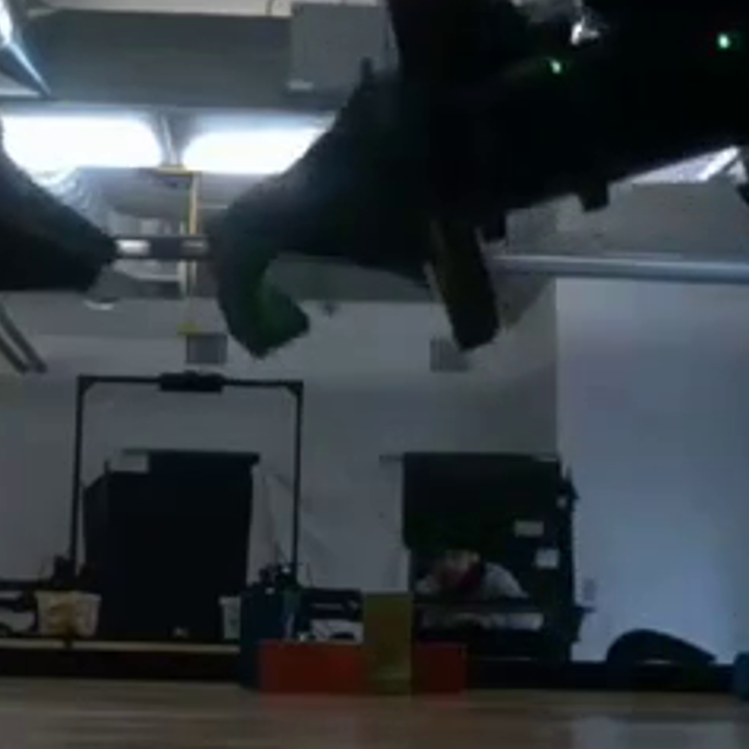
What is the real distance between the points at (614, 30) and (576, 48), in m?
0.017
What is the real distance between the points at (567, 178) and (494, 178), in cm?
3.0
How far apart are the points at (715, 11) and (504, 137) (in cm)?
8.8
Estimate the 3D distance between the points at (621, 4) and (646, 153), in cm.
6.3
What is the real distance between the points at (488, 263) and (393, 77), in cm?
9.9
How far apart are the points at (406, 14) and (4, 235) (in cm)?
16.2
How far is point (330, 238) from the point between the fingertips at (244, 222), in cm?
3.7
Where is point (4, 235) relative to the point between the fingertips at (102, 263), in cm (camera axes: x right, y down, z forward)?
-3.0, -0.1, -3.8
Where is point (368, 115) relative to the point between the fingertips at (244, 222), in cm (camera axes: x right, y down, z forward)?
4.9, -3.5, -2.5
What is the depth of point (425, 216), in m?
0.429
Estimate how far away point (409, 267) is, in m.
0.430
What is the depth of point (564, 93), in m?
0.385
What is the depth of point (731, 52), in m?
0.376
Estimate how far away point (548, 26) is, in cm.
40.6
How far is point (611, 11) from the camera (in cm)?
42.5
